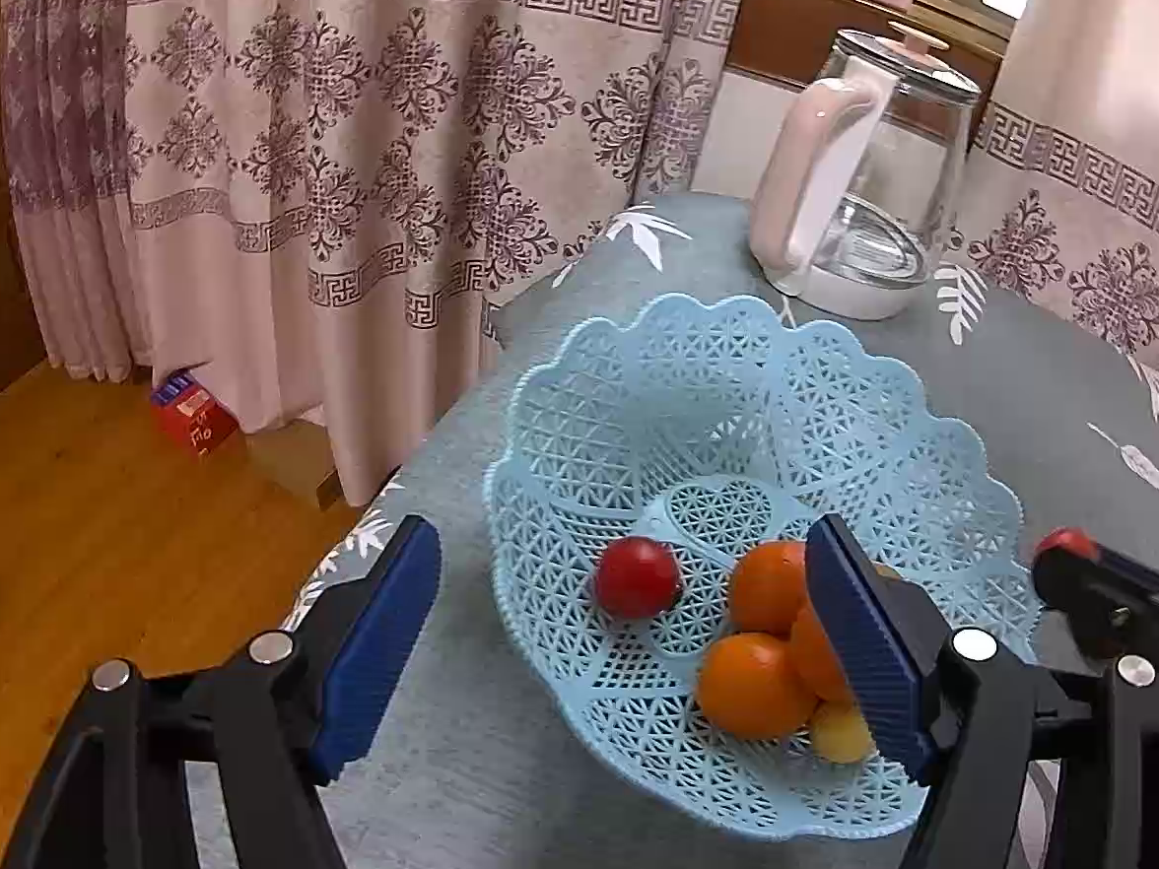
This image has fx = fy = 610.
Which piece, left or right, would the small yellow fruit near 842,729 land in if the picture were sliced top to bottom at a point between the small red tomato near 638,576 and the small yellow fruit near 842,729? right
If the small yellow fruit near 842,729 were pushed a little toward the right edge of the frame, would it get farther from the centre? yes
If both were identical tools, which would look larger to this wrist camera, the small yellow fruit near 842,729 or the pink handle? the small yellow fruit
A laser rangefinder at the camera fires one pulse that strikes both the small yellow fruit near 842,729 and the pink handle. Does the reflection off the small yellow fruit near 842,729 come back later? no
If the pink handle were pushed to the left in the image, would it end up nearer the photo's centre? yes
